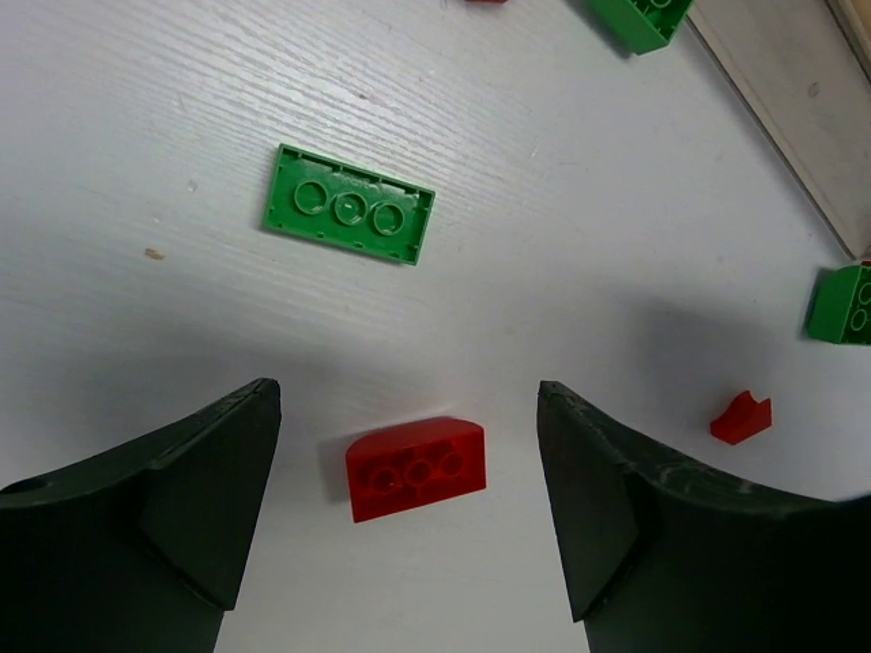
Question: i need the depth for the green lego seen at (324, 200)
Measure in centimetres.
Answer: I'd estimate 21 cm.

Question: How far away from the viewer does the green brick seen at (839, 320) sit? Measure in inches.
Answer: 12 in from the camera.

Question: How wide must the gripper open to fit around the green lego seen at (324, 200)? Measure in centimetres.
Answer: My estimate is 3 cm.

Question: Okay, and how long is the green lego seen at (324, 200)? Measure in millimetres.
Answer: That's around 63 mm.

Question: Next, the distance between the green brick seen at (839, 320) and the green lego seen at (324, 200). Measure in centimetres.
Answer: Straight line: 31 cm.

